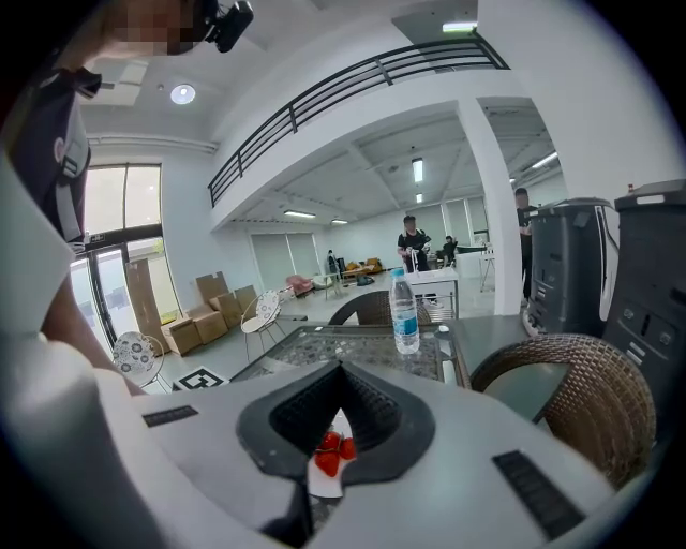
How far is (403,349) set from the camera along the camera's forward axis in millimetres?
371

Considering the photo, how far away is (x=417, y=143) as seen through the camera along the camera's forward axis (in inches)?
78.48

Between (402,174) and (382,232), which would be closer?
(402,174)

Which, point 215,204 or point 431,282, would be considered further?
point 215,204

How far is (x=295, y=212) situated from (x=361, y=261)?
3.689 meters

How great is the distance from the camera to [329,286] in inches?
231.27

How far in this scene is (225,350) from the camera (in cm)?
194.5

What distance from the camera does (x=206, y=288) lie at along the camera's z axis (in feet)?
9.040

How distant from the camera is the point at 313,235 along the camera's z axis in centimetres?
634.9

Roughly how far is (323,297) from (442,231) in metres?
4.666

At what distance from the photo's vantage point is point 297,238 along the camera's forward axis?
5.677 metres

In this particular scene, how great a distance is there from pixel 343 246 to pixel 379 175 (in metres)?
3.890

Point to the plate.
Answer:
[326, 487]

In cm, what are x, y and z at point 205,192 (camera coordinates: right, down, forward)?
(-333.2, -210.3, 288.1)

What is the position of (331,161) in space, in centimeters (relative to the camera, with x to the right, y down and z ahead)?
(-20.5, -189.2, 223.5)

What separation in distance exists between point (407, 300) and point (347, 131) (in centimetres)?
199.3

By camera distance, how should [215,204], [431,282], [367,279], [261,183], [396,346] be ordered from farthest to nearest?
[367,279] → [215,204] → [261,183] → [431,282] → [396,346]

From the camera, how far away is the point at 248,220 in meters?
3.823
